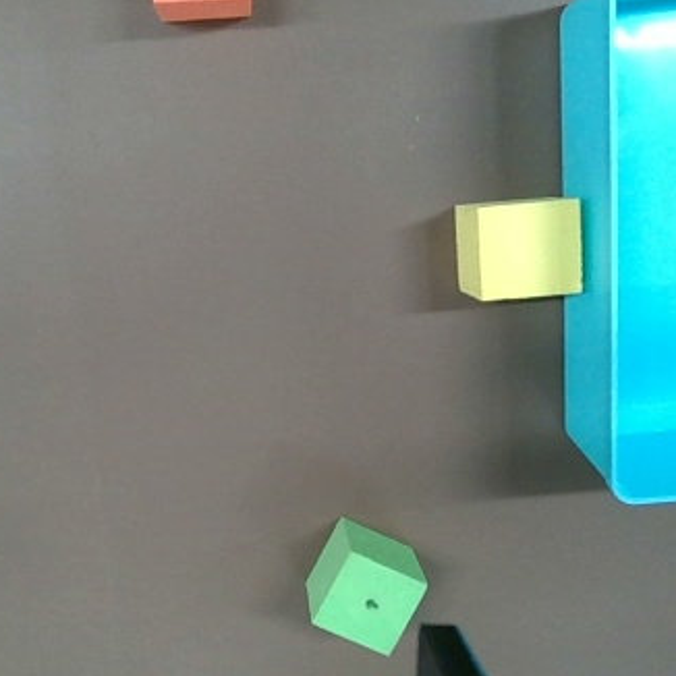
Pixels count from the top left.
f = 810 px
1. The block seen at (x=368, y=583): nearer than 1000 mm to the end effector's fingertips?
Yes
